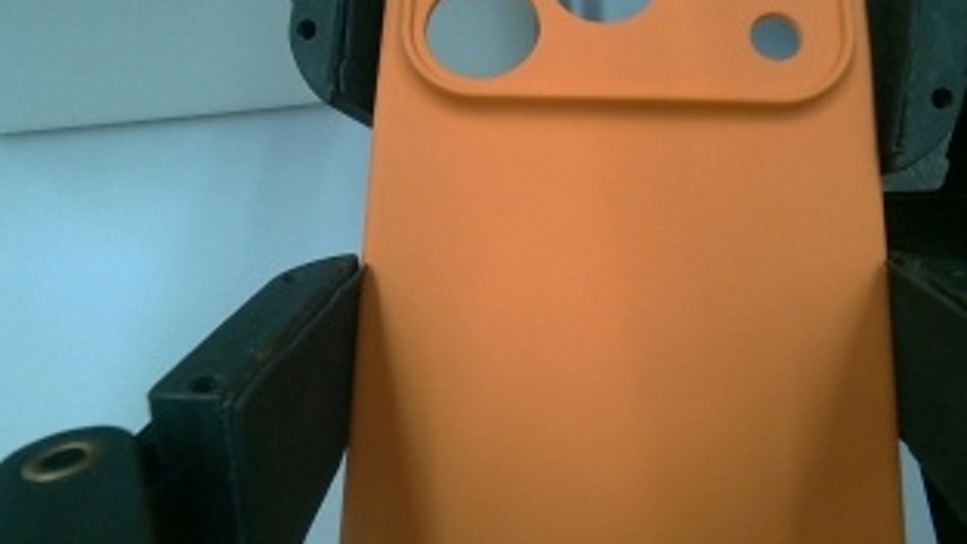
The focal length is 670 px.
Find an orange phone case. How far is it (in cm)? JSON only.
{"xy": [625, 465], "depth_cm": 8.1}
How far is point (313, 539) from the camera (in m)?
0.20
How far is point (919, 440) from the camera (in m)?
0.08
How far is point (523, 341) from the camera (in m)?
0.09
